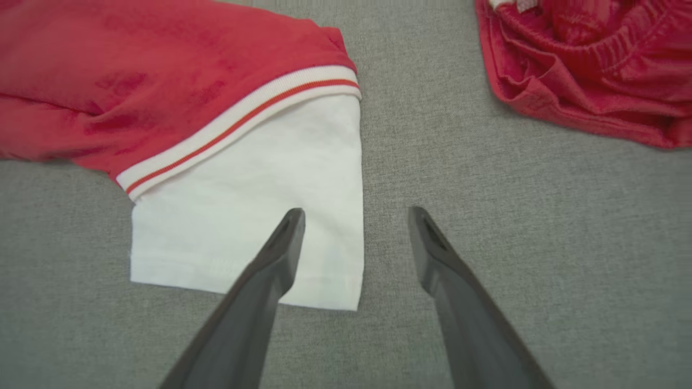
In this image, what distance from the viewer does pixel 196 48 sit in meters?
0.155

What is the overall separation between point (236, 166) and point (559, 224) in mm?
177

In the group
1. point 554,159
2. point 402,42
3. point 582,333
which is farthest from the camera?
point 402,42

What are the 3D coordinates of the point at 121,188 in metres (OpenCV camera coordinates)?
(-0.145, -0.003, 0.168)

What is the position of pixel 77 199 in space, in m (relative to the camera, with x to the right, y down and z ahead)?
(-0.179, 0.004, 0.170)

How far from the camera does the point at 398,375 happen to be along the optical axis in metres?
0.132

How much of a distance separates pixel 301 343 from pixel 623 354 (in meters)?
0.158

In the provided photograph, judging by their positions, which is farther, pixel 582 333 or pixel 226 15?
pixel 226 15

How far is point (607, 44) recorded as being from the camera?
0.387 feet

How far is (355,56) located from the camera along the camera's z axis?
17.8cm

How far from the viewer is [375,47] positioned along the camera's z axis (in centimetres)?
17.9

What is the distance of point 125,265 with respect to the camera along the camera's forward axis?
0.156 metres

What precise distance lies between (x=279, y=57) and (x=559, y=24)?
15.4cm

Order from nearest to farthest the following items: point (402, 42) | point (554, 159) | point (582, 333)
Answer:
point (582, 333) < point (554, 159) < point (402, 42)

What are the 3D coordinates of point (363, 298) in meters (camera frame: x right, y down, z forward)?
(0.010, 0.055, 0.139)

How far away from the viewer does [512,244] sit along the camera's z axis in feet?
0.442

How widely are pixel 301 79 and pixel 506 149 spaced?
12.1 centimetres

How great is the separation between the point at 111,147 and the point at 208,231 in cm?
8.6

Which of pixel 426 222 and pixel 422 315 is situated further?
pixel 422 315

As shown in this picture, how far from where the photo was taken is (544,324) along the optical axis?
0.126 m

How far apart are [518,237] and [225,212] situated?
158mm

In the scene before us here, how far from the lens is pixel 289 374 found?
13.8 cm

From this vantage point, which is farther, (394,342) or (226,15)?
(226,15)
